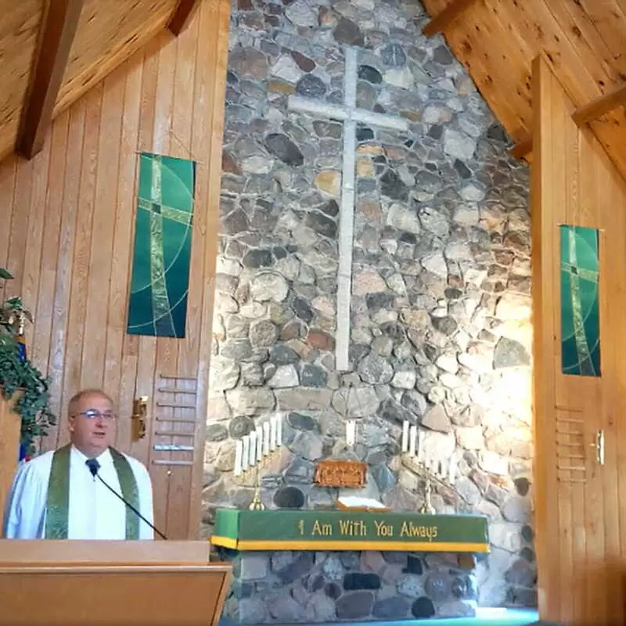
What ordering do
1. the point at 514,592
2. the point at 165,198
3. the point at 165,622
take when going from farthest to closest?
the point at 514,592, the point at 165,198, the point at 165,622

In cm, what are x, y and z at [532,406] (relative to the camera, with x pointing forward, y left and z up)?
(698, -176, -75)

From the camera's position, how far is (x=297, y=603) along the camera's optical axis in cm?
542

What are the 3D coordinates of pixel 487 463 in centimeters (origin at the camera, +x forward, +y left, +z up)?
(671, -135, -116)

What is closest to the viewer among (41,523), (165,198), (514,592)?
(41,523)

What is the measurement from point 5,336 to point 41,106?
1.27 metres

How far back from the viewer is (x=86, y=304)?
5258mm

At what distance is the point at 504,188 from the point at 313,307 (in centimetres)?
211

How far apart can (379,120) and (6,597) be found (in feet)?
18.0

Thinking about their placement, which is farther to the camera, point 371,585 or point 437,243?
point 437,243

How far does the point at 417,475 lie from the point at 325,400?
0.90 metres

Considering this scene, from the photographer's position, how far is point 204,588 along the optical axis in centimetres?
228

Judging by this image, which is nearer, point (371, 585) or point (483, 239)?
point (371, 585)

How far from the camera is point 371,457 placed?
6.30m

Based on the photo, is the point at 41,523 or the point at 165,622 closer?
the point at 165,622

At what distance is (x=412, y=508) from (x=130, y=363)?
2377 mm

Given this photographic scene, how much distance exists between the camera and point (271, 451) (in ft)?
19.7

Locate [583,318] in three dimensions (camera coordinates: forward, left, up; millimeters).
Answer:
(6547, -2037, -38)

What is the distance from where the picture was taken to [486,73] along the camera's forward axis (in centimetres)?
723

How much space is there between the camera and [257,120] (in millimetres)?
6500

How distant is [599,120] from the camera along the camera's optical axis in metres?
6.76

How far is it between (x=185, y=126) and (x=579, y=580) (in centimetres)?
408

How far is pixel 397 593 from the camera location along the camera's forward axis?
572cm
